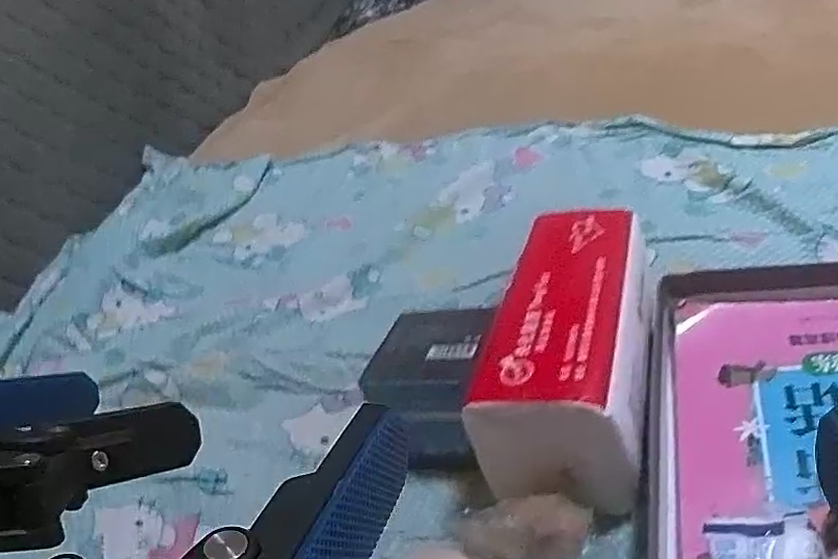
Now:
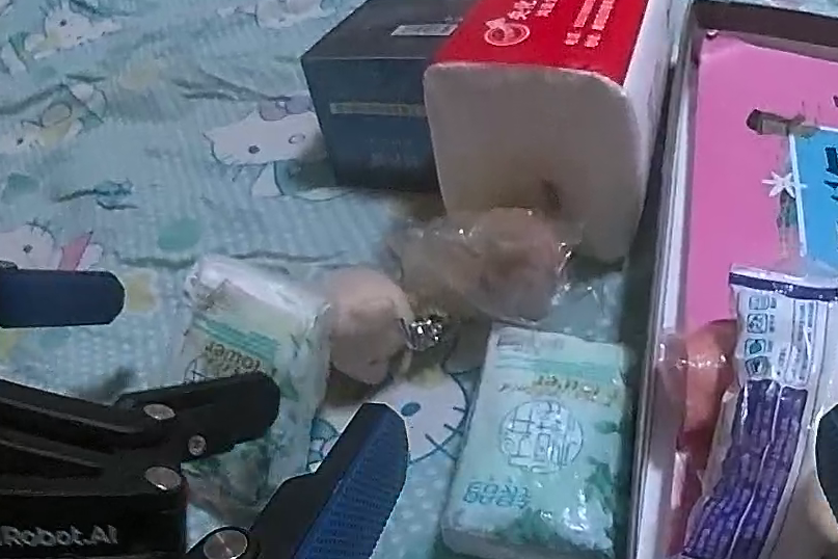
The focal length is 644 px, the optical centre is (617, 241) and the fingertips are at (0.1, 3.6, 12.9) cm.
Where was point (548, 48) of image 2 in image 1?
[548, 384]
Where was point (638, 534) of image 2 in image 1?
out of view
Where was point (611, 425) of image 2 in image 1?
out of view
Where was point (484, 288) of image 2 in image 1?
[530, 555]
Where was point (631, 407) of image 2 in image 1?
out of view
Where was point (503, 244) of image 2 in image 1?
[538, 528]
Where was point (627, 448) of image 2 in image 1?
out of view
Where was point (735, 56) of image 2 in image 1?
[704, 319]
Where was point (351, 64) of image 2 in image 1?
[400, 387]
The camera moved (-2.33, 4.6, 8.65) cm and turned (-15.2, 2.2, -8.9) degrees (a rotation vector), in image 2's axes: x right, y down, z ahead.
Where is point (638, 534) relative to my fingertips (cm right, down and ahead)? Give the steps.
Same point in image 1: out of view, so can't triangulate
Estimated depth: about 16.0 cm
Right of the camera: about 0.5 cm
Down from the camera: about 7.9 cm
From the fingertips = (right, down, depth) - fingertips = (0.5, 7.9, 16.0) - (0.1, 3.6, 12.9) = (0.4, 4.3, 3.1) cm
Would closing now pinch that exact spot? no
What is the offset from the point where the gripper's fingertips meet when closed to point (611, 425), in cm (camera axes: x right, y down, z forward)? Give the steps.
Same point in image 1: out of view, so can't triangulate
Estimated depth: about 18.9 cm
Right of the camera: about -0.2 cm
Down from the camera: about 5.6 cm
From the fingertips = (right, down, depth) - fingertips = (-0.2, 5.6, 18.9) - (0.1, 3.6, 12.9) = (-0.3, 2.0, 6.0) cm
Would closing now pinch that exact spot? no
